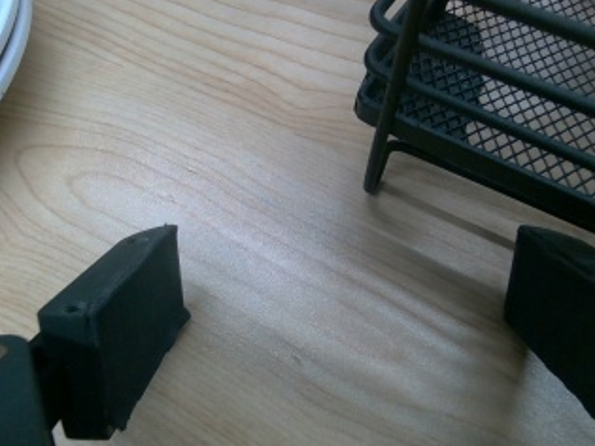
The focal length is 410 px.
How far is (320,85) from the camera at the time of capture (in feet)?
0.45

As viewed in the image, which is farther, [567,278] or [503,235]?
[503,235]

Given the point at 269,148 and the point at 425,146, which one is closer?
the point at 425,146

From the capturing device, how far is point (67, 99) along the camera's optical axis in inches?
5.47

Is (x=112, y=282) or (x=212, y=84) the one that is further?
(x=212, y=84)

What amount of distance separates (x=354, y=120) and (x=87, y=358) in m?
0.10

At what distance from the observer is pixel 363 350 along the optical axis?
96 mm

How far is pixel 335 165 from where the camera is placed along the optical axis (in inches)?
4.80

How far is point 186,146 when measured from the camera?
0.13 metres

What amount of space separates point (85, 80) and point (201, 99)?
0.04 m

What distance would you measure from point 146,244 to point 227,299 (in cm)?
3.2

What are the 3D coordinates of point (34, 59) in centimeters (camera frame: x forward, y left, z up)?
(14.9, 9.4, 5.9)

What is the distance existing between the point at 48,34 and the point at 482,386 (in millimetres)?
184

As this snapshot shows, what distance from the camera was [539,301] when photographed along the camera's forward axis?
0.251ft

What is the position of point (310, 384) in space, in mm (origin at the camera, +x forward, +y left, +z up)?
(93, -3, -37)

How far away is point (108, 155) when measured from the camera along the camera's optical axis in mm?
127

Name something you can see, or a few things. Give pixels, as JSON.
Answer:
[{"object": "black wire basket", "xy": [552, 118]}]

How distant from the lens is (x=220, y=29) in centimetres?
15.4
